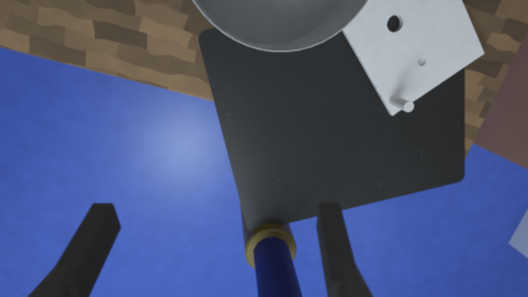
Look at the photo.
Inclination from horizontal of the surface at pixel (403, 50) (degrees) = 0
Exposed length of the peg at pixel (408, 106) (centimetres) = 5
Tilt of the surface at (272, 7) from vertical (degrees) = 90
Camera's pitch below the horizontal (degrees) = 70
